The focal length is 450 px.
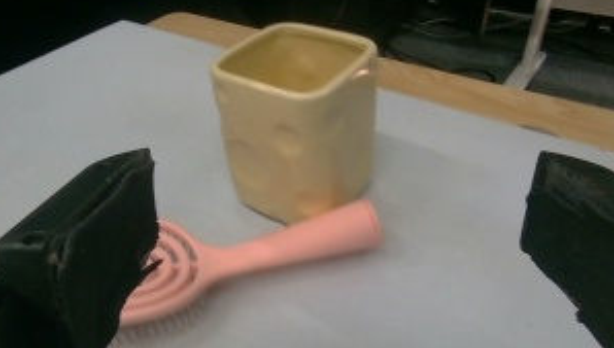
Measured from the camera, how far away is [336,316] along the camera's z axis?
25.9cm

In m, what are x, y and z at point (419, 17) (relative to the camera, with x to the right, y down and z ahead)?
(0.508, -0.711, 2.007)

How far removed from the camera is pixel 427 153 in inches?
14.24

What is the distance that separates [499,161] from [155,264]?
0.261 metres

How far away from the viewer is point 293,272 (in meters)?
0.283

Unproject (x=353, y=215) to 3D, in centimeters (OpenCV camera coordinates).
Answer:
(2.7, 2.4, 26.8)

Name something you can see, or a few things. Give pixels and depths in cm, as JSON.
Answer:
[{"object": "cup", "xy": [297, 120], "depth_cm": 23.8}]

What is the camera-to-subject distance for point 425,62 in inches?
68.50

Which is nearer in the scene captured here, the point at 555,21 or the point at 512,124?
the point at 512,124

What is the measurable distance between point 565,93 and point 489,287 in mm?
1502

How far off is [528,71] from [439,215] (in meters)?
1.473

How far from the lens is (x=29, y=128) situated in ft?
1.386

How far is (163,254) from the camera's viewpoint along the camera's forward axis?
260 millimetres

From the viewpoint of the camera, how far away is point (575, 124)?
1.348 ft

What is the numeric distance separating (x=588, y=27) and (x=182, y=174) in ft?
6.603

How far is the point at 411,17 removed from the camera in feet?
6.489

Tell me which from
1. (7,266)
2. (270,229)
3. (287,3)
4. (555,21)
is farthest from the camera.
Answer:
(555,21)

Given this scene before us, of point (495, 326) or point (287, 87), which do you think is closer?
point (495, 326)
